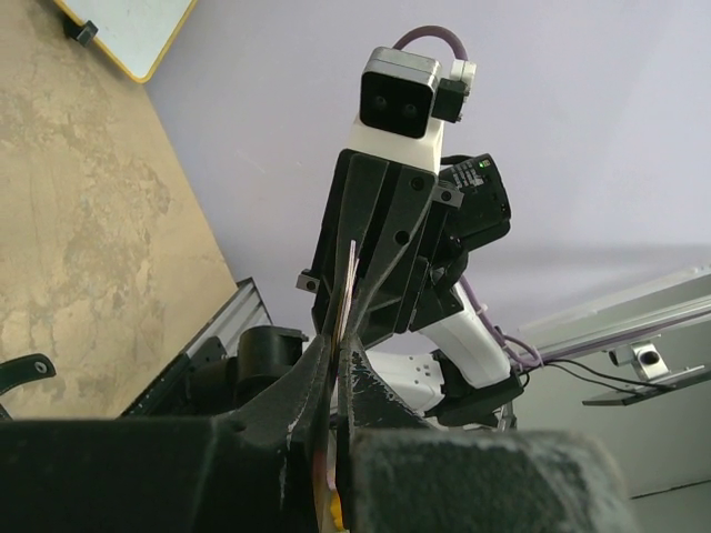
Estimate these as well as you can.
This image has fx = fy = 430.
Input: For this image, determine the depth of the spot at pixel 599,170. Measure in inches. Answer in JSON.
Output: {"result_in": 29.2}
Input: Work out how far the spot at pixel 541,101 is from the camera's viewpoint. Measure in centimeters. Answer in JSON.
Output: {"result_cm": 70.1}
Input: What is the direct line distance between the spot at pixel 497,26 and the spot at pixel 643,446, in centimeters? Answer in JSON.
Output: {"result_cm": 266.0}
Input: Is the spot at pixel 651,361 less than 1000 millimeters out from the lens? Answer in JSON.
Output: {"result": true}
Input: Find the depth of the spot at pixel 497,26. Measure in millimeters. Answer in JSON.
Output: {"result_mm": 660}
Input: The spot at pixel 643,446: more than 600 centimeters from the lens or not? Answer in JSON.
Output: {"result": false}
